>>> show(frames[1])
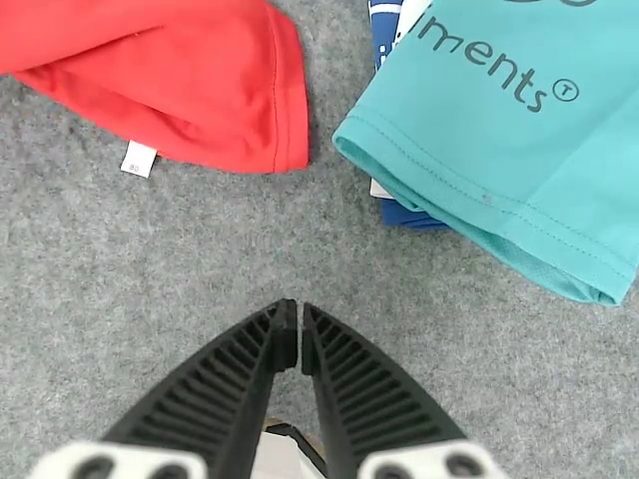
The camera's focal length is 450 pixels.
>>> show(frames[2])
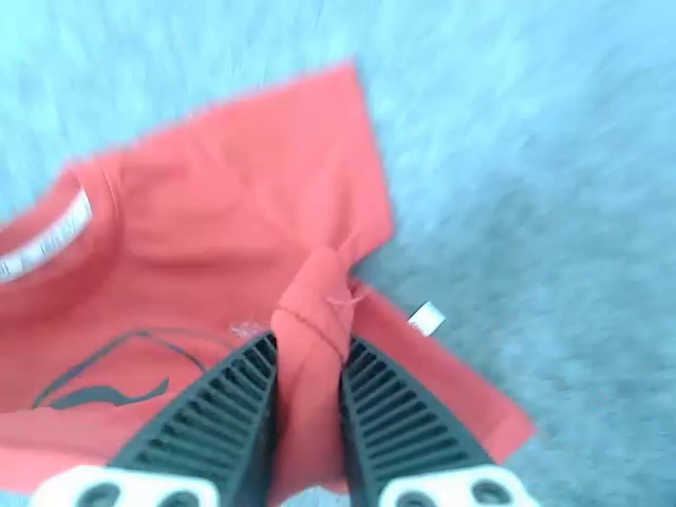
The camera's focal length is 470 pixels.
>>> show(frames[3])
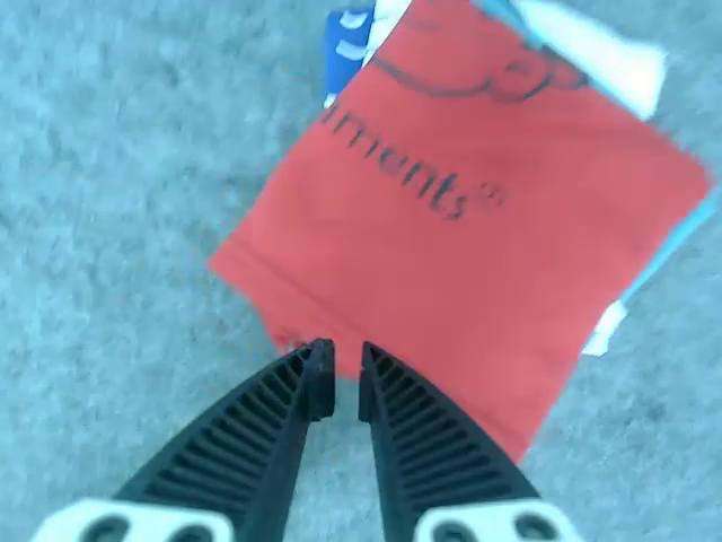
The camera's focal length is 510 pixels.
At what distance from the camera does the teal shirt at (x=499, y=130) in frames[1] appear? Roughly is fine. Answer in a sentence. By my estimate, the teal shirt at (x=499, y=130) in frames[1] is 8 in from the camera.
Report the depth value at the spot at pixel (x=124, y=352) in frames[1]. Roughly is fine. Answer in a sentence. The z-distance from the camera to the spot at pixel (x=124, y=352) in frames[1] is 9 in.
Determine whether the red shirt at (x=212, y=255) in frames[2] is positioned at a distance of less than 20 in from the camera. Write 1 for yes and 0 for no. 1
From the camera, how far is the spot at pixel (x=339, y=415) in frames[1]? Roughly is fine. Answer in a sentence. The spot at pixel (x=339, y=415) in frames[1] has a depth from the camera of 4 in.
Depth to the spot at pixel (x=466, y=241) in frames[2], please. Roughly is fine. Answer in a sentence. The spot at pixel (x=466, y=241) in frames[2] lies at roughly 11 in from the camera.
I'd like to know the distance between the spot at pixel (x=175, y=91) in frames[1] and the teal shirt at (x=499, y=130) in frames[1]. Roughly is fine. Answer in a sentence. The segment joining the spot at pixel (x=175, y=91) in frames[1] and the teal shirt at (x=499, y=130) in frames[1] has a length of 6 in.
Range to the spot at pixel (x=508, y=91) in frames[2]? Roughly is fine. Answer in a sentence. Measured from the camera, the spot at pixel (x=508, y=91) in frames[2] is 11 in away.
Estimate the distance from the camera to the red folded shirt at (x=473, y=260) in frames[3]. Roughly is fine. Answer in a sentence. The depth of the red folded shirt at (x=473, y=260) in frames[3] is 8 in.
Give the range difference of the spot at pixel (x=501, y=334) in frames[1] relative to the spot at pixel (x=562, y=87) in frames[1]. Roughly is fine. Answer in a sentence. Seen from the camera, the spot at pixel (x=501, y=334) in frames[1] lies further off than the spot at pixel (x=562, y=87) in frames[1] by about 2 in.
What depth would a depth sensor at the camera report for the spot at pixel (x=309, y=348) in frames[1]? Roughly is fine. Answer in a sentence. The image puts the spot at pixel (x=309, y=348) in frames[1] at a depth of 5 in.
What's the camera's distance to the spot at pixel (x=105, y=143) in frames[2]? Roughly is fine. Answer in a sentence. The z-distance from the camera to the spot at pixel (x=105, y=143) in frames[2] is 11 in.
